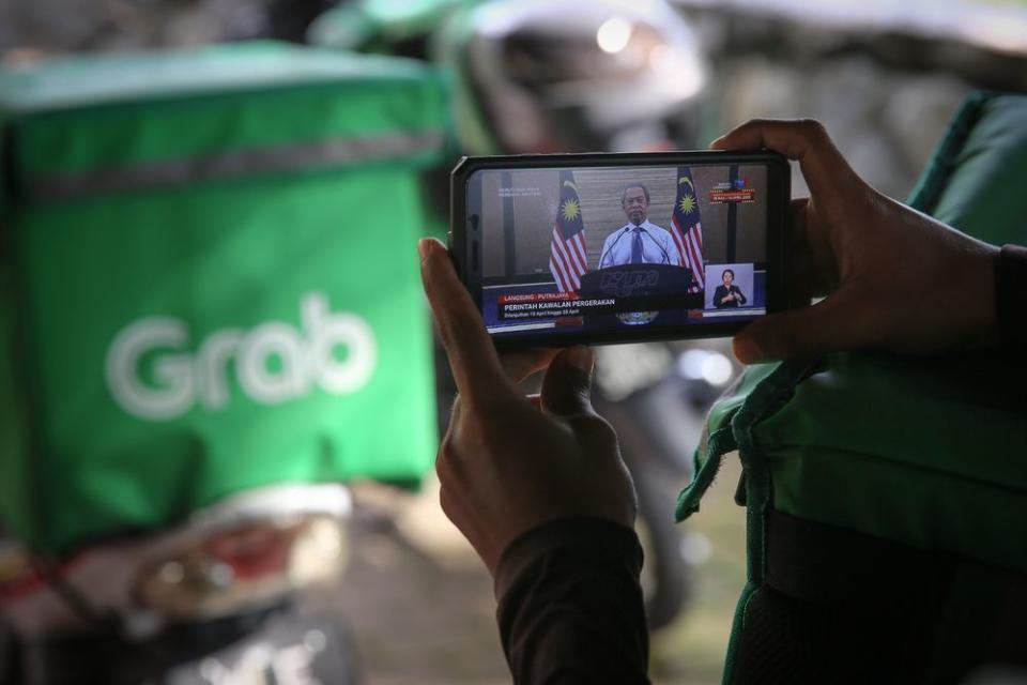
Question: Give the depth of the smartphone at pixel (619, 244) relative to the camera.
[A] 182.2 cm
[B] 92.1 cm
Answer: B

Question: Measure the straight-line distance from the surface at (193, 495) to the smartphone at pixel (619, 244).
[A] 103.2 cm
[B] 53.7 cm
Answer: B

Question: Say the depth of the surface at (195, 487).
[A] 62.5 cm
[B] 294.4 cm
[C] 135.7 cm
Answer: C

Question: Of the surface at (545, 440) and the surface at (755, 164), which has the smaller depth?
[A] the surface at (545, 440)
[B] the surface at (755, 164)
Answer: A

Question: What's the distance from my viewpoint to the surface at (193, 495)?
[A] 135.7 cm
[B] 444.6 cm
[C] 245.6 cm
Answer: A

